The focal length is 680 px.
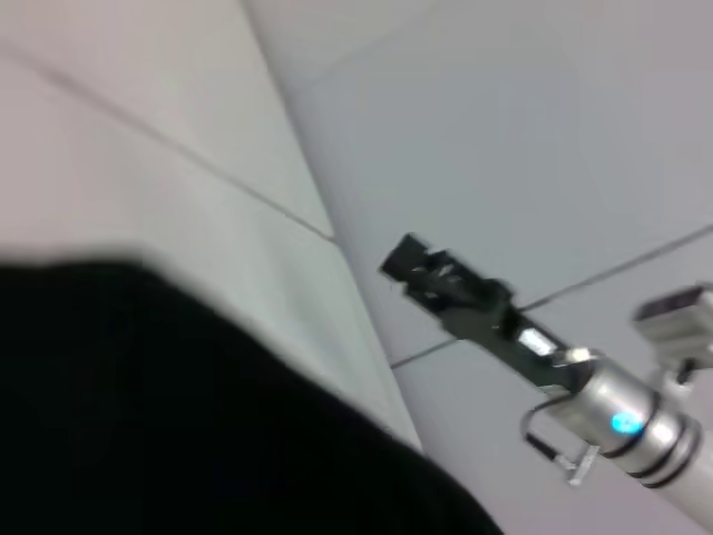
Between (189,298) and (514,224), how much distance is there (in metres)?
0.485

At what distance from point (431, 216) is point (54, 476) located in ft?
2.081

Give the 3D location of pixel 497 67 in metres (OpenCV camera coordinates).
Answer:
(0.178, -0.246, 0.823)

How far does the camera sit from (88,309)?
307mm

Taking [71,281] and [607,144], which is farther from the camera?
[607,144]

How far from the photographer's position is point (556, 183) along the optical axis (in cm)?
78.2

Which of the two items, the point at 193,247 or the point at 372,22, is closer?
the point at 193,247

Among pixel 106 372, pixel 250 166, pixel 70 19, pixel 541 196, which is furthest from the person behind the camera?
pixel 541 196

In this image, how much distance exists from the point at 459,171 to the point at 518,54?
0.506 feet

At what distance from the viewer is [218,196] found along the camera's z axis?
543 mm

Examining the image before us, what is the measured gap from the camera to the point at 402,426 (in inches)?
29.02

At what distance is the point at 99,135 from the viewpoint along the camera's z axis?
1.351 feet

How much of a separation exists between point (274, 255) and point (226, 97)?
197 millimetres

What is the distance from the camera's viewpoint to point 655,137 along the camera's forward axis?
2.473 ft

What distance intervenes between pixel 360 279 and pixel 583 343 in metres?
0.271

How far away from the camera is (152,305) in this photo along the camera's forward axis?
35.8cm

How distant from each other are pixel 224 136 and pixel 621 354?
0.473m

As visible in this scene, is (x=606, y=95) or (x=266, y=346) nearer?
(x=266, y=346)

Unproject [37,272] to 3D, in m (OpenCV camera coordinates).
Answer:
(-0.133, 0.001, 0.293)

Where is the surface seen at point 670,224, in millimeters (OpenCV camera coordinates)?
(345, -50, 737)

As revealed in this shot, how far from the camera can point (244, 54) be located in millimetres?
847

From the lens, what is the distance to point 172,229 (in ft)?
1.439

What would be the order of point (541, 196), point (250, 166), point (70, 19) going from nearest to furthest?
1. point (70, 19)
2. point (250, 166)
3. point (541, 196)
